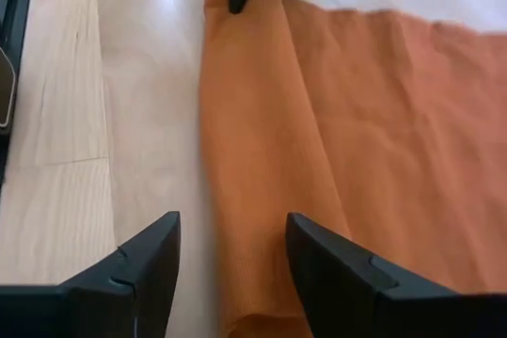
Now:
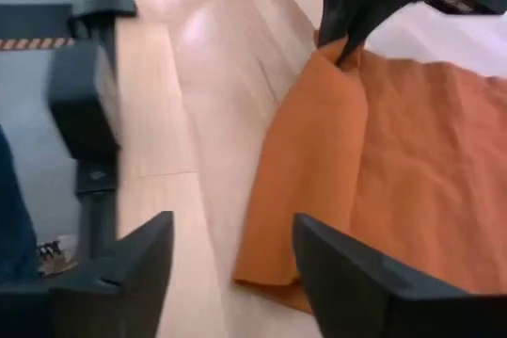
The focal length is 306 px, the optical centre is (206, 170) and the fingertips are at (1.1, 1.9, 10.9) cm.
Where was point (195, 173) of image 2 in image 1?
[105, 160]
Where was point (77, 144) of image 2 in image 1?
out of view
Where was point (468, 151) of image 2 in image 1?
[421, 108]
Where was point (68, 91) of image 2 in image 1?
out of view
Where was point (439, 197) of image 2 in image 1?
[394, 166]
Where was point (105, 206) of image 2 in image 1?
out of view
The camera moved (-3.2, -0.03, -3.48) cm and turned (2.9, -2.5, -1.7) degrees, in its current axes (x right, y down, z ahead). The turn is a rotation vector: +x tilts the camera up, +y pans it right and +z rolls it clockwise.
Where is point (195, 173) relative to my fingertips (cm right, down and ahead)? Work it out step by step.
Same point in image 1: (105, 160)
Lens distortion: small
With the camera's turn undone = (105, 160) rotated by (-2.9, 2.5, 1.7) degrees = (120, 173)
Parallax in x = 120 - 195 = -75 px
Pixels from centre = 120 - 206 = -86 px
Depth = (focal length * move right - pixels from centre * move ahead) / parallax = (306 * (-3.2) - (-86) * (-3.48)) / (-75) = (-979.2 - 299.28) / (-75) = -1278.48 / (-75) = 17.0 cm
Right of the camera = (x - centre x) * depth / focal length = (195 - 206) * 17.0 / 306 = -0.6 cm
Down from the camera = (y - centre y) * depth / focal length = (173 - 170) * 17.0 / 306 = 0.2 cm
Offset = (right, down, depth) - fingertips = (-0.6, 0.2, 17.0) - (1.1, 1.9, 10.9) = (-1.7, -1.7, 6.1) cm
Between the fingers? no
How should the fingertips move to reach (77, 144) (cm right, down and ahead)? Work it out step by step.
Same point in image 1: out of view, so can't triangulate
Depth by eye ~ 15.8 cm
Right of the camera = (x - centre x) * depth / focal length = (77 - 206) * 15.8 / 306 = -6.7 cm
Down from the camera = (y - centre y) * depth / focal length = (144 - 170) * 15.8 / 306 = -1.3 cm
Offset = (right, down, depth) - fingertips = (-6.7, -1.3, 15.8) - (1.1, 1.9, 10.9) = (-7.8, -3.2, 4.9) cm
Between the fingers? no
